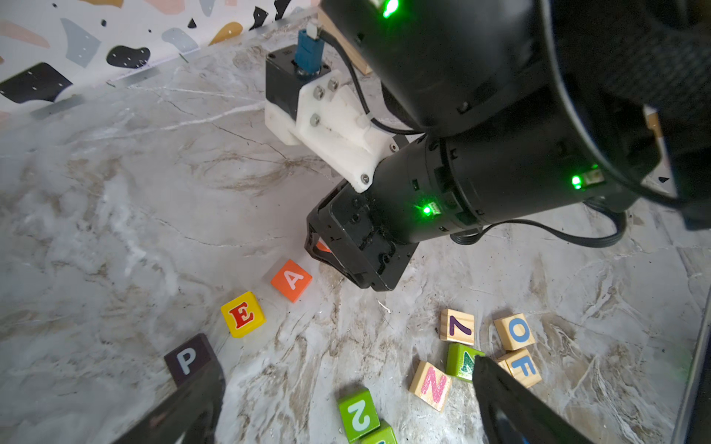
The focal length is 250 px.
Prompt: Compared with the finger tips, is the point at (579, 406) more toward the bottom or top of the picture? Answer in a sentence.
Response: The point at (579, 406) is nearer the bottom of the picture than the finger tips.

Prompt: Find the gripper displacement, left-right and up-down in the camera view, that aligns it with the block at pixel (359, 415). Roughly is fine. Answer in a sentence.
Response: Slide 1 centimeter right and 14 centimeters down.

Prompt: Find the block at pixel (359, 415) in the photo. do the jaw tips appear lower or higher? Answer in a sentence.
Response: In the photo, the jaw tips appear higher than the block at pixel (359, 415).

